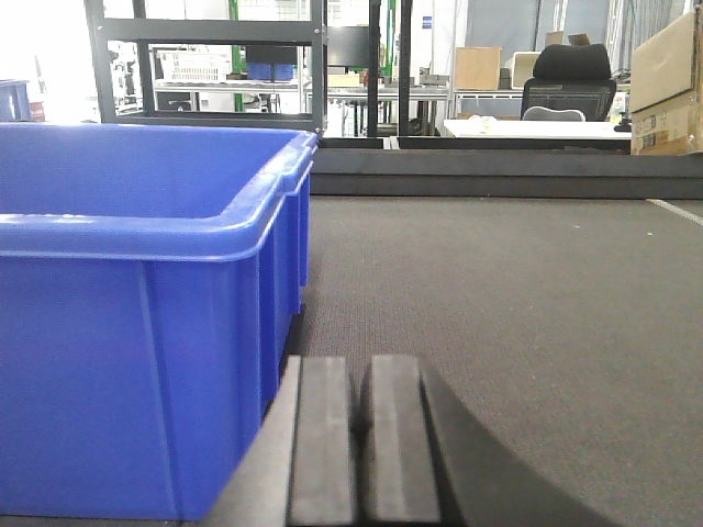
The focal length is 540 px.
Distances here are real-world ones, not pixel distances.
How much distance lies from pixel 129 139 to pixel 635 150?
1.000m

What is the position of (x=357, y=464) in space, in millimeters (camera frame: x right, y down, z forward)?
(1, 34, 84)

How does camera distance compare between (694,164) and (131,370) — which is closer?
(131,370)

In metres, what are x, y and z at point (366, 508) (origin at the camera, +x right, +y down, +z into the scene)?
(0.002, 0.036, 0.075)

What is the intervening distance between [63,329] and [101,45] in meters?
1.601

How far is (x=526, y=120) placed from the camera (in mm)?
2890

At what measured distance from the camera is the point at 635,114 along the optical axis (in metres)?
1.126

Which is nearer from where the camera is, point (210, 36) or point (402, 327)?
point (402, 327)

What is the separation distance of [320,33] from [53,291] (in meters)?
1.537

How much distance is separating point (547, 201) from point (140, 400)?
833mm

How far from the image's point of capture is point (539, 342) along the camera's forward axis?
48.0 centimetres

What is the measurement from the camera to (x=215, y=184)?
0.554 m

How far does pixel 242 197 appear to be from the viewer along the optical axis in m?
0.280

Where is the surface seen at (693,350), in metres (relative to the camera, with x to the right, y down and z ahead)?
(0.290, 0.089, 0.464)

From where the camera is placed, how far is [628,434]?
0.361m

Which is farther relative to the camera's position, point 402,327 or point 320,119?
point 320,119

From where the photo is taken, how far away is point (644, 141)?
3.623 feet

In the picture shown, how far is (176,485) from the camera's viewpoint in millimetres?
287

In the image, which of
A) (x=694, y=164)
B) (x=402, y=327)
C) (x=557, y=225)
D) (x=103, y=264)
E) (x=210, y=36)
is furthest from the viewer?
(x=210, y=36)

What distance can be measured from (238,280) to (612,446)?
264 mm

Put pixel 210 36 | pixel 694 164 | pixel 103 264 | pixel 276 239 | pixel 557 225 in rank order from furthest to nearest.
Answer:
pixel 210 36 → pixel 694 164 → pixel 557 225 → pixel 276 239 → pixel 103 264

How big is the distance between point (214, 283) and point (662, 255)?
64.1cm

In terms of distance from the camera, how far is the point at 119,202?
570 mm
